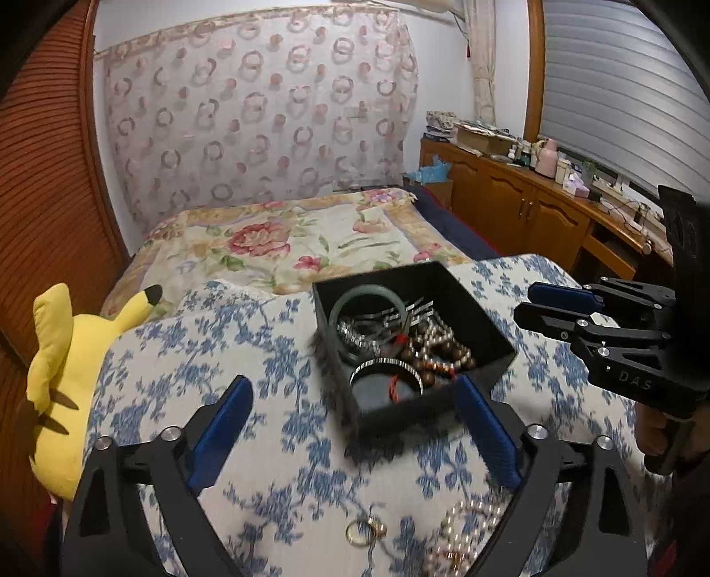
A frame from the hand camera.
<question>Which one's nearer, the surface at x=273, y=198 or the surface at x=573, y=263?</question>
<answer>The surface at x=573, y=263</answer>
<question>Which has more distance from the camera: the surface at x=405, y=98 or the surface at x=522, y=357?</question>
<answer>The surface at x=405, y=98</answer>
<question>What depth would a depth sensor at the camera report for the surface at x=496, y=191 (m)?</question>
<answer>1.40 m</answer>
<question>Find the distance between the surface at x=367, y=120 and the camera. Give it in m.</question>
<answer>1.71 m</answer>
